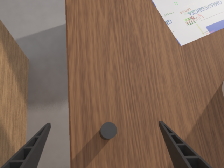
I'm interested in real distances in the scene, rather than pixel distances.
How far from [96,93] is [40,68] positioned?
3.344 ft

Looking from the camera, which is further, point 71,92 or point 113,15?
point 113,15

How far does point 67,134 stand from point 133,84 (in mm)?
903

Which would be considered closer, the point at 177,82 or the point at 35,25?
the point at 177,82

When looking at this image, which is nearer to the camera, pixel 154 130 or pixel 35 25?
pixel 154 130

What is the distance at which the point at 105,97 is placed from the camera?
22.2 centimetres

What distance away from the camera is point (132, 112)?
21.9cm

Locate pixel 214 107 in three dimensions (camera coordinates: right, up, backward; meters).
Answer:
(0.123, -0.028, -0.231)

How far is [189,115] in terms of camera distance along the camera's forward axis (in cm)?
22.5

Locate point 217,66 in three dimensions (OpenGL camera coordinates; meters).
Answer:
(0.137, 0.022, -0.250)

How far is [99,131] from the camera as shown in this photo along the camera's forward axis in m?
0.209

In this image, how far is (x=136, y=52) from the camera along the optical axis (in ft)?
0.801

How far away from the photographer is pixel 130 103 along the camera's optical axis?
0.222 meters

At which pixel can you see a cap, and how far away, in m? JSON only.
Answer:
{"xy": [108, 131], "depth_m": 0.180}

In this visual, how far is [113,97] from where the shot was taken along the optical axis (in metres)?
0.223

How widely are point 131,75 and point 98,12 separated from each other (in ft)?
0.322

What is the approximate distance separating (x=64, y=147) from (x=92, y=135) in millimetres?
896

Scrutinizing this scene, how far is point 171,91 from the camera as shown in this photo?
23.2cm
